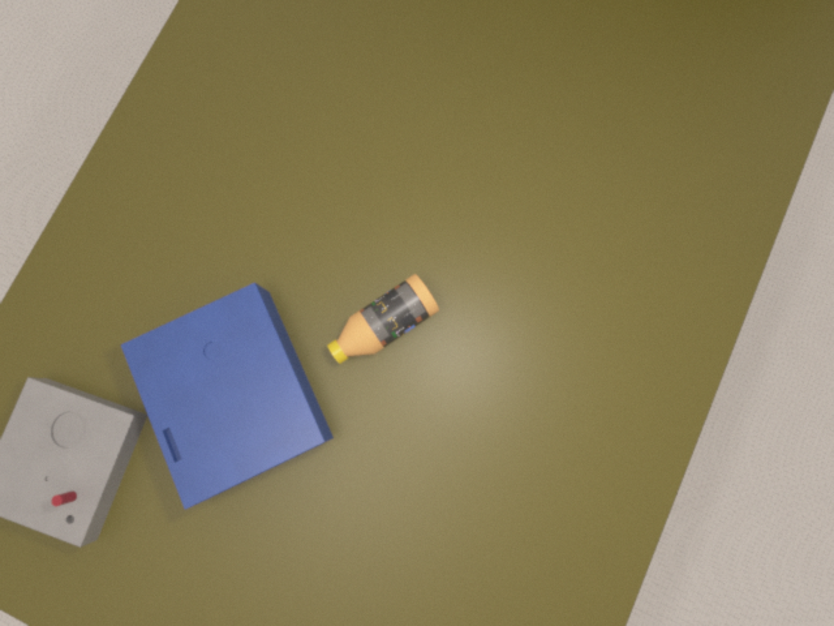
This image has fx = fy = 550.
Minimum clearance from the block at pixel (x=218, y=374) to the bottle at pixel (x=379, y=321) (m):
0.047 m
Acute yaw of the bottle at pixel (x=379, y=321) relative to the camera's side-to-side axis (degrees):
34°
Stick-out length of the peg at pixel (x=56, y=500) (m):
0.029 m
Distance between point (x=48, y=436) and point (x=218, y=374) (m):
0.241 m
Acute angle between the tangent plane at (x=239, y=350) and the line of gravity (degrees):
90°
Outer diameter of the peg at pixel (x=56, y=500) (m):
0.013 m
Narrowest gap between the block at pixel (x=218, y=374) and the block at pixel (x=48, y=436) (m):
0.030 m
